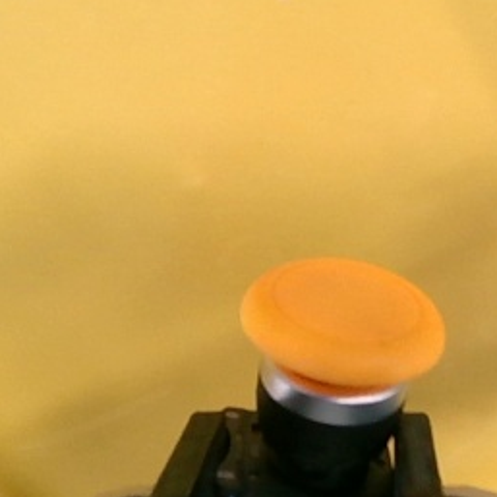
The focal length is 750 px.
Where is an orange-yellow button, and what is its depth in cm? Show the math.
Position in the image: (343, 323)
Edge pixels: (242, 322), (441, 322)
Apparent size = 441 - 242 = 199 px
Physical size: about 3.8 cm
Depth = focal length * physical size / apparent size = 750 * 3.8 / 199 = 14.3 cm
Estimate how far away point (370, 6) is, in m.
0.183
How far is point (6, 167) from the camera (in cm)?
19.2
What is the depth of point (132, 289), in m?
0.206
